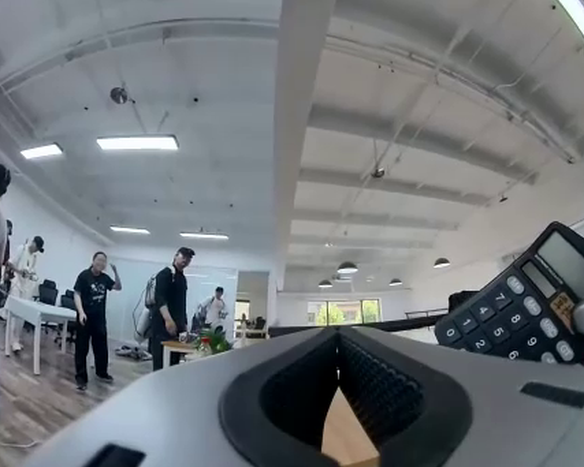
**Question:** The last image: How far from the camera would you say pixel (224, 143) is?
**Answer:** Looks like 3.53 m.

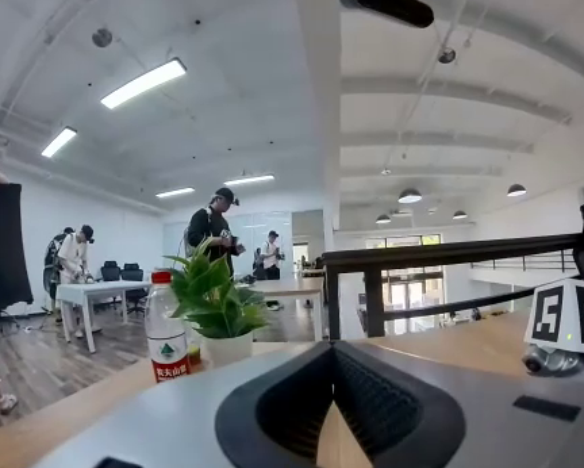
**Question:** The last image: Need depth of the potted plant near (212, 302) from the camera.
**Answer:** 0.38 m, roughly.

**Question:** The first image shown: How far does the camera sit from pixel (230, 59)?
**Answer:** The camera is 2.12 m from pixel (230, 59).

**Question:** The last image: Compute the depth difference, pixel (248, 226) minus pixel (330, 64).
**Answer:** Roughly 4.96 m.

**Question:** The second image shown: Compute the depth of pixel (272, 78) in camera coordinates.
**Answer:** Its depth is about 2.90 m.

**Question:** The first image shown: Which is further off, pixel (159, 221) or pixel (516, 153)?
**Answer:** Pixel (159, 221) is deeper.

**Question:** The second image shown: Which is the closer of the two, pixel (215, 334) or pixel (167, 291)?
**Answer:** Pixel (167, 291) is closest.

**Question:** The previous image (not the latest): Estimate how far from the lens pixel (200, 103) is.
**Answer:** It's 2.73 m away.

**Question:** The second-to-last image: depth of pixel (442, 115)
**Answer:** Roughly 2.36 m.

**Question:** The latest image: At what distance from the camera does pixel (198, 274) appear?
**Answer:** Roughly 0.39 m.

